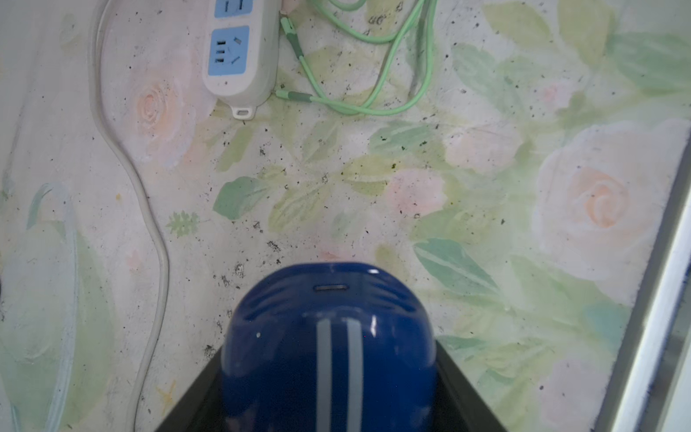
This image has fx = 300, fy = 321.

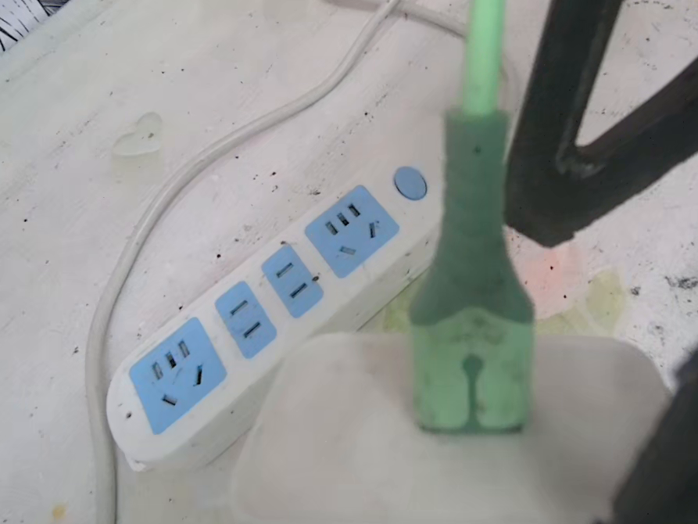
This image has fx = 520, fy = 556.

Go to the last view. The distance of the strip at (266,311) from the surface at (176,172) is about one hundred thirty-four millimetres.
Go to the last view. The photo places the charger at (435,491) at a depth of sixty-one millimetres.
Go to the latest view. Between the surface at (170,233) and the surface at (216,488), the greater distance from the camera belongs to the surface at (170,233).
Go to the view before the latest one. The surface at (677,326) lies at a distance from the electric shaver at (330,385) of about one hundred ninety-eight millimetres.
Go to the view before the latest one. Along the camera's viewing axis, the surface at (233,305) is two hundred thirty-nine millimetres out.
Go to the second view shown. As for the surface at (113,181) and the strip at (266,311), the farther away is the surface at (113,181).
